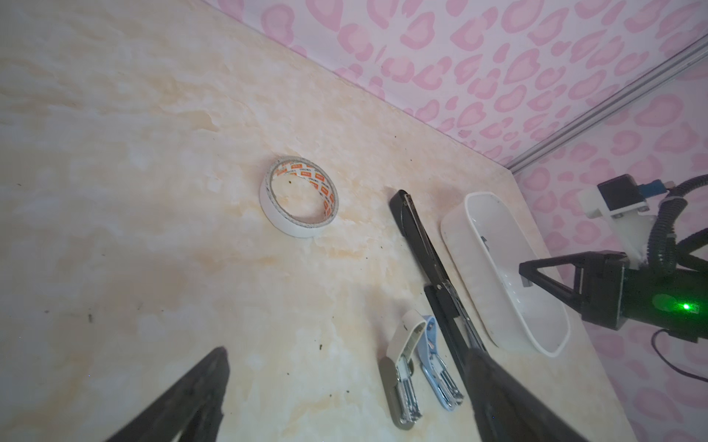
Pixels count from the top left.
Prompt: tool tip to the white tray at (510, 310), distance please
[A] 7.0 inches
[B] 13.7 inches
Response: B

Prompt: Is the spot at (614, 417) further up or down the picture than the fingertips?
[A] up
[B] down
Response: B

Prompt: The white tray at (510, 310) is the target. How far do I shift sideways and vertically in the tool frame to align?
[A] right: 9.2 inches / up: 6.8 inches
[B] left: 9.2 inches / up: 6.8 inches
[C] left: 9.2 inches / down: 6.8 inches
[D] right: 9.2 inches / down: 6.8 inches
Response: D

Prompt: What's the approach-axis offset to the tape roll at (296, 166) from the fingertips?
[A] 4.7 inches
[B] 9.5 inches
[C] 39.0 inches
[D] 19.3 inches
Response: B

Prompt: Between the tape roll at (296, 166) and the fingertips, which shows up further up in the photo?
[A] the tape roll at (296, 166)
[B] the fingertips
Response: A

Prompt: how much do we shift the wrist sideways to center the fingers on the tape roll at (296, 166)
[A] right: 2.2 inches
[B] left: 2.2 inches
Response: B

